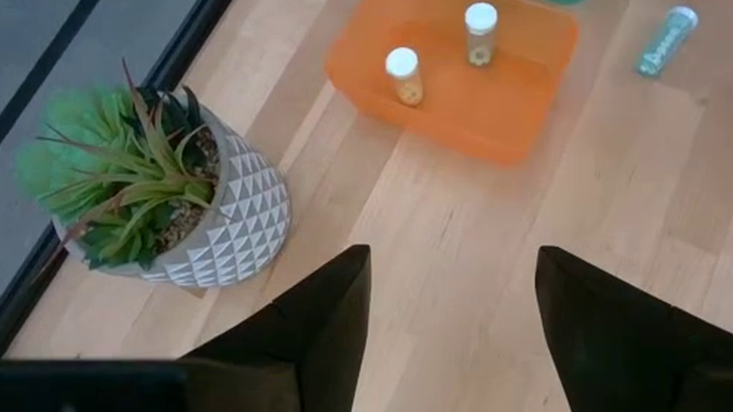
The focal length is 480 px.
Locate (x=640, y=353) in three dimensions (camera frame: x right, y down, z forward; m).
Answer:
(0.037, 0.020, 0.061)

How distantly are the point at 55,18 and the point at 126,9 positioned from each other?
27.1 cm

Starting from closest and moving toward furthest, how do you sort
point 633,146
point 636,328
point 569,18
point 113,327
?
point 636,328
point 569,18
point 633,146
point 113,327

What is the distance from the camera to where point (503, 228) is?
401mm

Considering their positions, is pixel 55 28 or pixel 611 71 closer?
pixel 611 71

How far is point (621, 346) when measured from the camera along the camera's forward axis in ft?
0.22

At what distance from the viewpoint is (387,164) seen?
1.436 ft

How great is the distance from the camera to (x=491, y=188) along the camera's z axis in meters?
0.41

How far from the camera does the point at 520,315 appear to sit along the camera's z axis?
0.38 metres

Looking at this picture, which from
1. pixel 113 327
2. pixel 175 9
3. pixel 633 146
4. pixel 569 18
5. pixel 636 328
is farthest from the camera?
pixel 175 9

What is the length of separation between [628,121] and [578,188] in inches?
3.05

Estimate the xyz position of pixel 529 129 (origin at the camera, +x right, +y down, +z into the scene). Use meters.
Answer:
(0.147, -0.069, 0.417)

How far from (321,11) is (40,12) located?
1755 millimetres

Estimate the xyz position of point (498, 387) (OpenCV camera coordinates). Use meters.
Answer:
(0.104, 0.142, 0.369)

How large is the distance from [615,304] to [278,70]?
463 millimetres

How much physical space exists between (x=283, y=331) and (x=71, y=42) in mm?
2004

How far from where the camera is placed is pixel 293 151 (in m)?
0.46

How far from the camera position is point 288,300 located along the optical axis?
8.0 centimetres

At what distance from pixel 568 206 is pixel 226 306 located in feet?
1.01

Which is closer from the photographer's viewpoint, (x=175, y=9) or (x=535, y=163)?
(x=535, y=163)

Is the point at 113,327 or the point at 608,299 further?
the point at 113,327

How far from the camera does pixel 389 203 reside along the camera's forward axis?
0.43 m

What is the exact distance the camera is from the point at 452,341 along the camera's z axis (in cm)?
38.6
